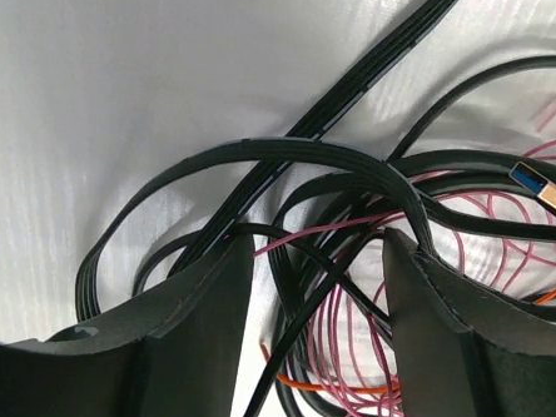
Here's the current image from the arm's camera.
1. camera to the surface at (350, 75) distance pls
4.7 in.
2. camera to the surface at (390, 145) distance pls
5.3 in.
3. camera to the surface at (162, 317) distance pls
3.3 in.
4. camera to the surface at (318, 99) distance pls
4.9 in.
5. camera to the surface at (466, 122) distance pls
5.2 in.
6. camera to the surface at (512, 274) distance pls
6.7 in.
